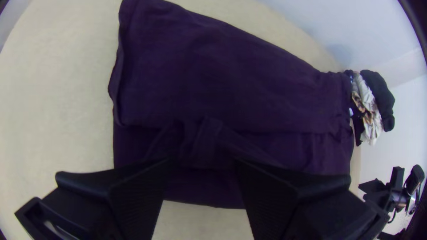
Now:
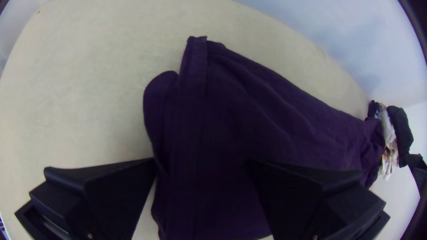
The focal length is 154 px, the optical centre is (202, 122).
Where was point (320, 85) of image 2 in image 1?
[270, 32]
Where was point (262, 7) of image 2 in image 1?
out of view
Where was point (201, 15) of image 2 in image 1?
out of view
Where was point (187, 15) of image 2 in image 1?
out of view
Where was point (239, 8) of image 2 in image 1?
out of view
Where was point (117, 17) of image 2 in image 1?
out of view
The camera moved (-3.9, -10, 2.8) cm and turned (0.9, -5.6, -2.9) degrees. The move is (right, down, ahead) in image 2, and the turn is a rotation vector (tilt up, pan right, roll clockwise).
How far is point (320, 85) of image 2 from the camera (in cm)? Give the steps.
Same point in image 1: (270, 32)
Lens distortion: too large to triangulate
Depth ≈ 20.0 cm
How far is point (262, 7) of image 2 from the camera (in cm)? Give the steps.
Same point in image 1: out of view, so can't triangulate
Depth ≈ 20.2 cm
